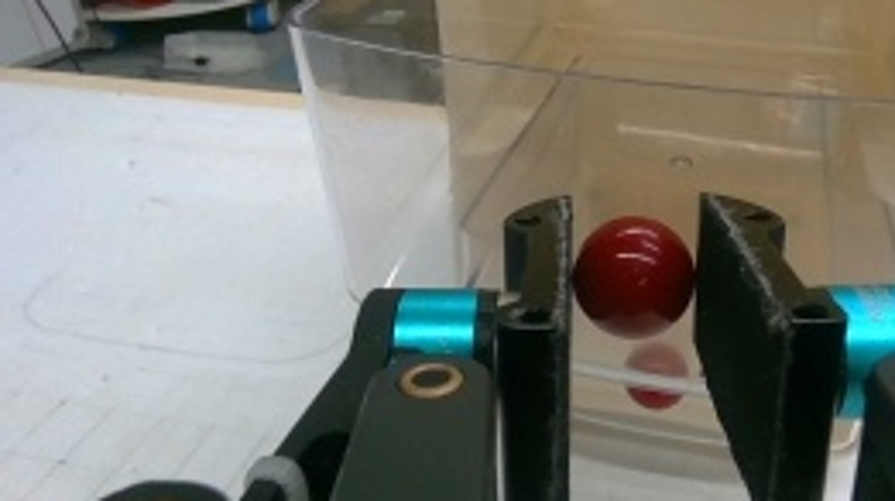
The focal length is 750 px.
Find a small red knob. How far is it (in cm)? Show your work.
Pixel: (632, 276)
Edges: (634, 217), (634, 338)
Size in the image = 338 − 217 = 121 px
True size ≈ 1.8 cm
Distance from the camera = focal length × true size ÷ size in the image = 750 × 1.8 ÷ 121 = 11.2 cm
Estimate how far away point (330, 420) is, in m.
0.073
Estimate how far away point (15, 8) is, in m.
1.941
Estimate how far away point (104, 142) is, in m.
0.437
